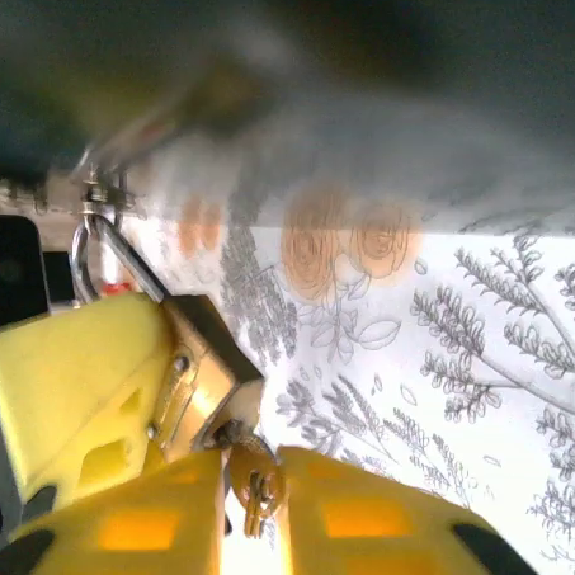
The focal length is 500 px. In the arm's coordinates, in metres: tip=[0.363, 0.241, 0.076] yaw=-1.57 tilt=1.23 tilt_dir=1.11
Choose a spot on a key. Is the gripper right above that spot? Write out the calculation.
Key: pixel (258, 494)
Where the gripper would land: (493, 426)
Error right in the image: about 0.005 m, ignoring height (the point only appears left of the landing spot because of the viewpoint)
Error up in the image: about -0.003 m
Image right, in the arm's axes = (cos(yaw), sin(yaw)) = (cos(-1.57), sin(-1.57)) = (0.001, -1.000)
Image up, in the arm's axes = (-sin(yaw), cos(yaw)) = (1.000, 0.001)
Move = error right * image right + error up * image up = 0.005 * (0.001, -1.000) + (-0.003) * (1.000, 0.001) = (-0.003, -0.005) m
Goal = tip + move = (0.363, 0.241) + (-0.003, -0.005) = (0.360, 0.236) m
Length of the move = sqrt((-0.003)^2 + (-0.005)^2) = 0.006 m
Lined up (within 0.02 m)? 0.006 < 0.02, so yes
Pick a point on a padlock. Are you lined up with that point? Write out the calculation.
Padlock: pixel (212, 354)
Where the gripper would land: (493, 426)
Error right in the image: about 0.001 m
Error up in the image: about 0.022 m
Image right, in the arm's axes = (cos(yaw), sin(yaw)) = (cos(-1.57), sin(-1.57)) = (0.001, -1.000)
Image up, in the arm's axes = (-sin(yaw), cos(yaw)) = (1.000, 0.001)
Move = error right * image right + error up * image up = 0.001 * (0.001, -1.000) + 0.022 * (1.000, 0.001) = (0.022, -0.001) m
Goal = tip + move = (0.363, 0.241) + (0.022, -0.001) = (0.385, 0.240) m
Length of the move = sqrt(0.022^2 + (-0.001)^2) = 0.022 m
Lined up (within 0.02 m)? 0.022 >= 0.02, so no
